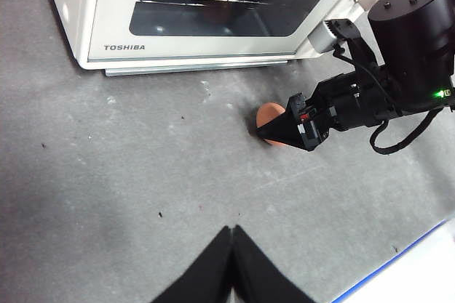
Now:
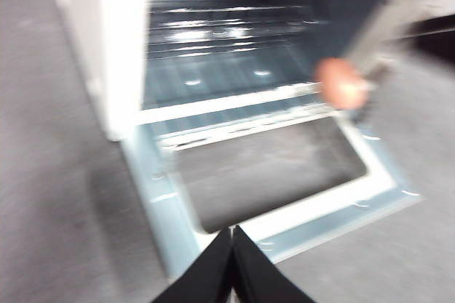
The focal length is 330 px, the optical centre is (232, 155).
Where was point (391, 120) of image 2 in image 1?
hidden
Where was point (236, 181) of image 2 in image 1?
[199, 123]
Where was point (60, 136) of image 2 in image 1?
[26, 62]
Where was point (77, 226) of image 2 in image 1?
[44, 147]
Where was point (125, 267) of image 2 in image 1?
[93, 187]
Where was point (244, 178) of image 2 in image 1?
[207, 122]
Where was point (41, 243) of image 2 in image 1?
[8, 159]
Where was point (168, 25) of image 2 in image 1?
out of view
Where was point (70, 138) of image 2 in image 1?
[36, 65]
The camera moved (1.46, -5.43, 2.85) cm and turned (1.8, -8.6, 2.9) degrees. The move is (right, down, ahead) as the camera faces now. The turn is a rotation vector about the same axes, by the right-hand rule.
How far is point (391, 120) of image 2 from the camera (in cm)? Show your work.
In image 1: hidden, so can't triangulate
Depth ≈ 51.1 cm
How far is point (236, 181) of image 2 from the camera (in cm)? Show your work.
In image 1: (199, 123)
Lens distortion: small
Without the rotation = (199, 123) rotated by (-1.8, 8.6, -2.9) degrees = (247, 134)
Parallax in y = 134 − 181 = -47 px
Pixels from centre = 134 − 155 = -21 px
Depth = (focal length × move down − pixels from centre × move ahead) ÷ parallax = (330 × (-5.43) − (-21) × 2.85) ÷ (-47) = (-1791.9 − (-59.85)) ÷ (-47) = -1732.05 ÷ (-47) = 36.9 cm
